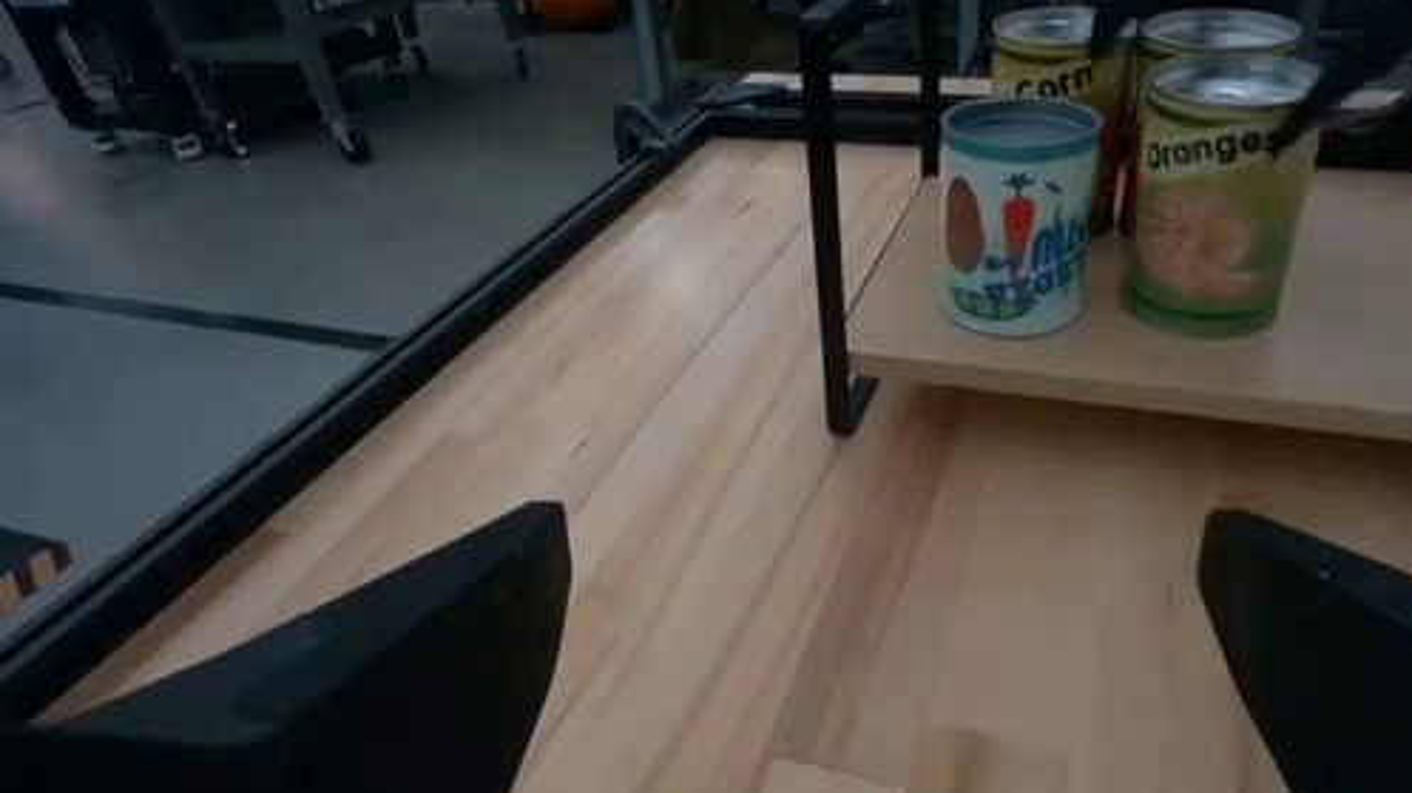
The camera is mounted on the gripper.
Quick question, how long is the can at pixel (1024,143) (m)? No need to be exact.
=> 0.10 m
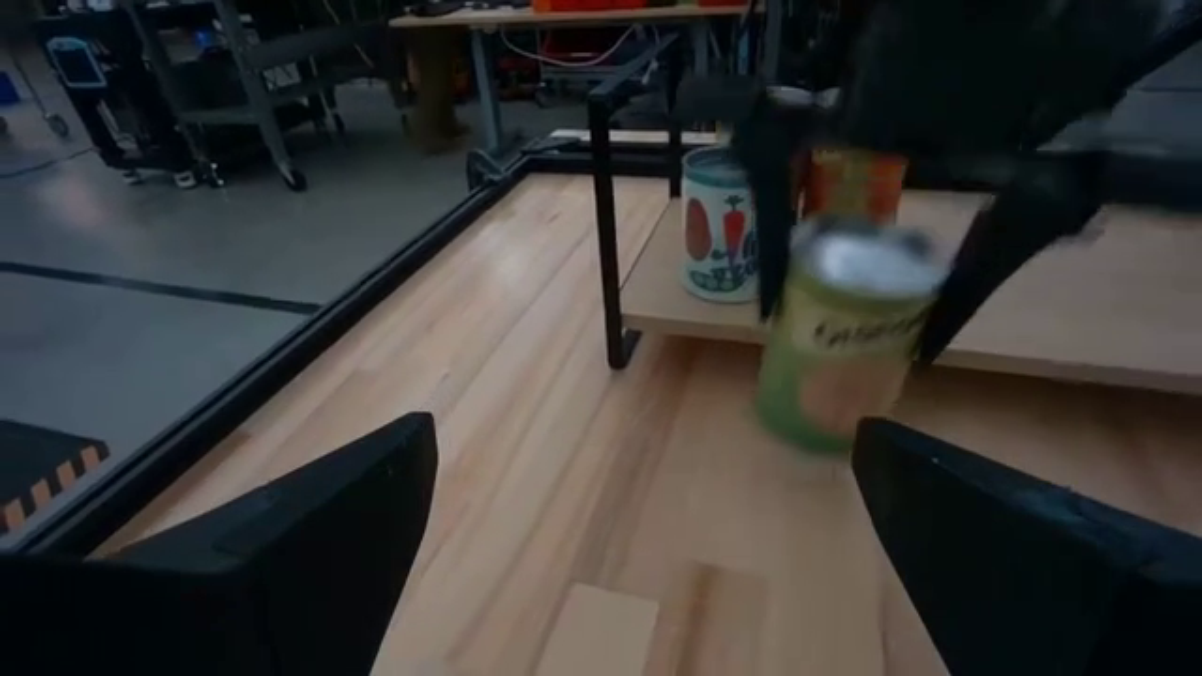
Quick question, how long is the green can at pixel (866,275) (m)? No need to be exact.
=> 0.10 m
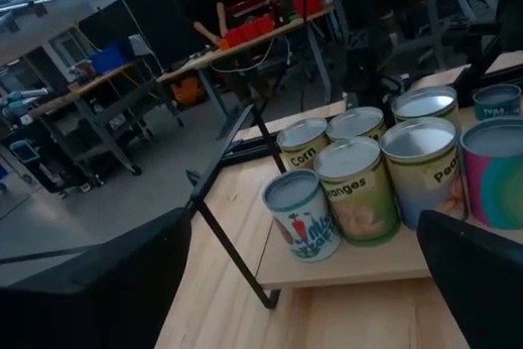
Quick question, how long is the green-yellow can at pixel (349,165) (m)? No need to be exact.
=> 0.12 m
